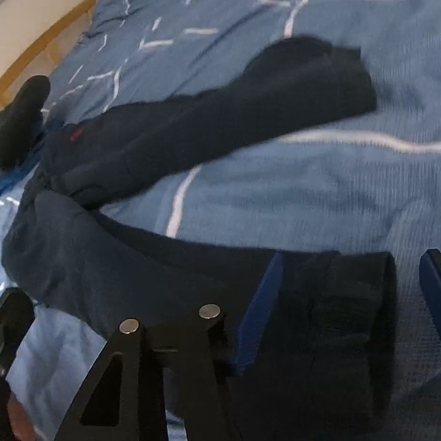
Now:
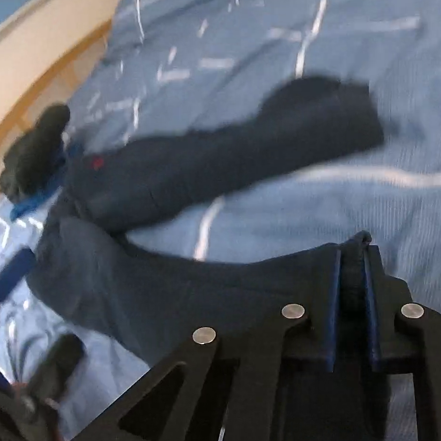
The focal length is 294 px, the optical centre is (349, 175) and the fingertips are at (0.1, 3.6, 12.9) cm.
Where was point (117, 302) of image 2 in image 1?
[88, 280]
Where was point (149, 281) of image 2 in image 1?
[120, 257]
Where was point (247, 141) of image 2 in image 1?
[229, 104]
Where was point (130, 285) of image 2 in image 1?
[101, 262]
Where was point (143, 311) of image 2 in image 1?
[112, 289]
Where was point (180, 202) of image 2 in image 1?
[157, 172]
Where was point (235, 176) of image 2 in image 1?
[216, 142]
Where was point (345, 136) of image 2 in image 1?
[336, 99]
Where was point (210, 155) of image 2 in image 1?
[190, 120]
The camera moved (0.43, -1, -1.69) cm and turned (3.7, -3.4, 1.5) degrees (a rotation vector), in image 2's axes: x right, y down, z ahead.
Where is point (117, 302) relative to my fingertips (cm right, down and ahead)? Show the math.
Match in image 1: (88, 280)
Lens distortion: too large to triangulate
Depth by eye ≈ 14.6 cm
Right of the camera ≈ -16.6 cm
Down from the camera ≈ 9.1 cm
From the fingertips = (right, down, depth) − fingertips = (-16.6, 9.1, 14.6) − (0.1, 3.6, 12.9) = (-16.7, 5.5, 1.7) cm
Between the fingers? no
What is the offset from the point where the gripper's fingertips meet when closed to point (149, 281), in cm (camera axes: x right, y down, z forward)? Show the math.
Match in image 1: (120, 257)
Lens distortion: too large to triangulate
Depth by eye ≈ 16.3 cm
Right of the camera ≈ -14.2 cm
Down from the camera ≈ 7.5 cm
From the fingertips = (right, down, depth) − fingertips = (-14.2, 7.5, 16.3) − (0.1, 3.6, 12.9) = (-14.3, 3.9, 3.4) cm
Between the fingers? no
